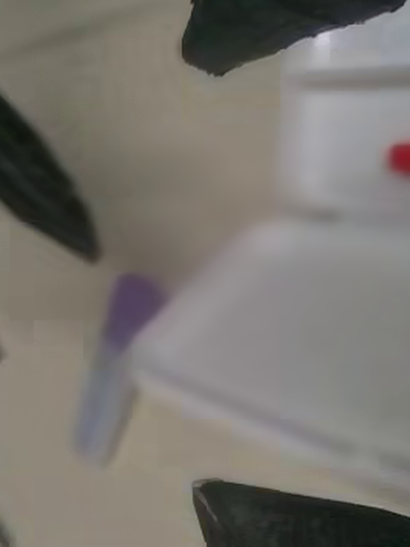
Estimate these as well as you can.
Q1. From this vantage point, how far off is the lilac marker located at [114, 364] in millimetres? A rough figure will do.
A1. ~319 mm

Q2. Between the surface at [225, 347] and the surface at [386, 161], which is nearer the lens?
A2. the surface at [225, 347]

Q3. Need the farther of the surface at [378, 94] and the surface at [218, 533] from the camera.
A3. the surface at [378, 94]

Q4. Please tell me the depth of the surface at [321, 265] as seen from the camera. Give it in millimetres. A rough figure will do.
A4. ~225 mm

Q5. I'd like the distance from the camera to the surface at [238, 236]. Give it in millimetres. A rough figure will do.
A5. ~266 mm

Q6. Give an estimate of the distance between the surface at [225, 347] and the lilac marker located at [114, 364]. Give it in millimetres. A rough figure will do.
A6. ~145 mm

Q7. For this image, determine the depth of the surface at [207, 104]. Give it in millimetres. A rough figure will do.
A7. ~276 mm

